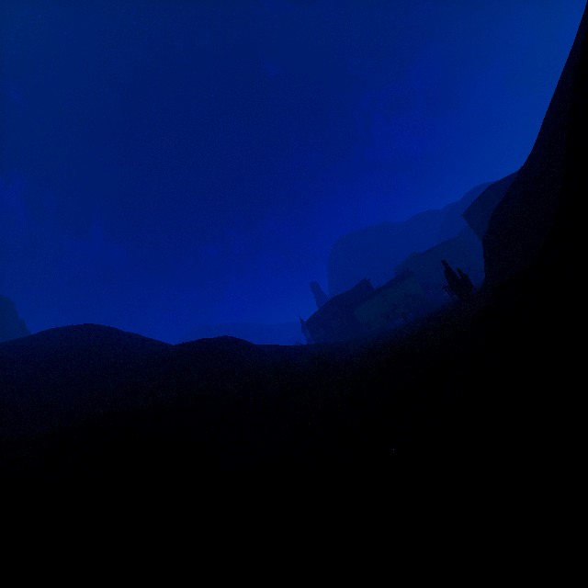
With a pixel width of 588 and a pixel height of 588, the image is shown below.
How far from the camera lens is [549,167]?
1672 centimetres

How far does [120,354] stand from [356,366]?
2760 centimetres

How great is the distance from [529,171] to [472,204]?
29547mm

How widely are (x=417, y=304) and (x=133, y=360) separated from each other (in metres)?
48.2

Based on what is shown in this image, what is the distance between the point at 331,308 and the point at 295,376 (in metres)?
45.1

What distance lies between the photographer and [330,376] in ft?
69.3

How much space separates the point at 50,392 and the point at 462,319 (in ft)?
97.6

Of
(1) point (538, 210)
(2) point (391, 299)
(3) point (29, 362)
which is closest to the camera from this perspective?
(1) point (538, 210)

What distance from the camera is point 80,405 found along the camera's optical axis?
70.3 feet

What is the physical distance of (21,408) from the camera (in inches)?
797

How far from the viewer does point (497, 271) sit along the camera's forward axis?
20.2 m

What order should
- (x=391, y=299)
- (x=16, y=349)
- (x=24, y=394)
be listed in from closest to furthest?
(x=24, y=394) < (x=16, y=349) < (x=391, y=299)

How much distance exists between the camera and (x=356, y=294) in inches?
2633

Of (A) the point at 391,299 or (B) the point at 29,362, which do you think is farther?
(A) the point at 391,299

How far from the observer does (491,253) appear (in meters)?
22.1

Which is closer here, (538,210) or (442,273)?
(538,210)

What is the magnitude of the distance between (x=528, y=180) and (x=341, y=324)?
47723mm

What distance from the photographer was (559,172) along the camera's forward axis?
1455 cm

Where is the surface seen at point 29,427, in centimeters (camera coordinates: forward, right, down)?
(1802, -1619, 819)

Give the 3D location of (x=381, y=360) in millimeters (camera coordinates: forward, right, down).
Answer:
(18562, 5540, 4206)

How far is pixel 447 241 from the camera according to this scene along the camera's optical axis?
71125 mm

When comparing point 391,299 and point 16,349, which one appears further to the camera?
point 391,299

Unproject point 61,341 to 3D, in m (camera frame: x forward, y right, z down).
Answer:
(36.44, -28.87, 5.86)
